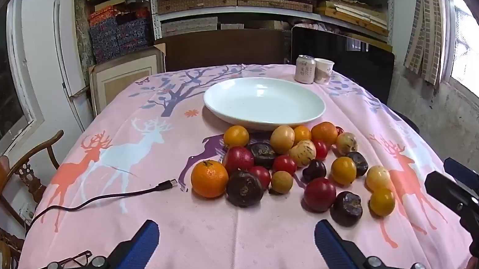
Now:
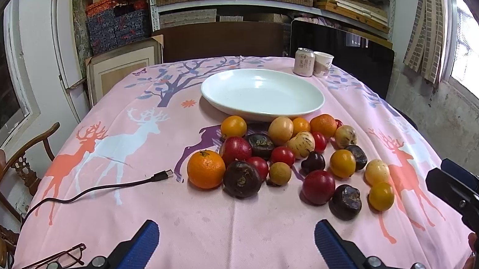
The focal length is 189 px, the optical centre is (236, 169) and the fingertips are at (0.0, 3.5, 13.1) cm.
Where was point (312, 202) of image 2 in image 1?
[313, 209]
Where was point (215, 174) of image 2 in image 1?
[219, 183]
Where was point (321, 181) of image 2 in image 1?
[322, 188]
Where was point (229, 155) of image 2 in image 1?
[232, 165]
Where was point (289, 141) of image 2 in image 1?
[290, 150]
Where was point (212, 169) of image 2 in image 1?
[215, 178]
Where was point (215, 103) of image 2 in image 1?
[218, 112]
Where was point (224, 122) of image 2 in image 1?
[226, 132]
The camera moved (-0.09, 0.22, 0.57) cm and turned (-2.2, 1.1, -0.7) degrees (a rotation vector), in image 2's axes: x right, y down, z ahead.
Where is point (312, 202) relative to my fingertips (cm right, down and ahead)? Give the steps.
Same point in image 1: (313, 209)
Lens distortion: small
Corrected for the turn = (313, 209) rotated by (2.2, -1.1, 0.7) degrees = (308, 202)
Parallax in x = 308 - 312 = -4 px, too small to triangulate
Depth by eye ≈ 20.1 cm
Right of the camera ≈ 8.7 cm
Down from the camera ≈ 3.7 cm
Offset = (right, down, depth) - fingertips = (8.7, 3.7, 20.1) - (0.0, 3.5, 13.1) = (8.7, 0.2, 7.0) cm
Between the fingers? no
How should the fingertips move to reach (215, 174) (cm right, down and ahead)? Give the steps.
Same point in image 1: (219, 183)
Lens distortion: small
Corrected for the turn = (219, 183) rotated by (2.2, -1.1, 0.7) degrees = (215, 176)
Parallax in y = 176 - 174 = 2 px, too small to triangulate
Depth by eye ≈ 20.6 cm
Right of the camera = (x - centre x) × depth / focal length = (215 - 236) × 20.6 / 189 = -2.3 cm
Down from the camera = (y - centre y) × depth / focal length = (174 - 169) × 20.6 / 189 = 0.5 cm
Offset = (right, down, depth) - fingertips = (-2.3, 0.5, 20.6) - (0.0, 3.5, 13.1) = (-2.3, -3.0, 7.5) cm
Between the fingers? no
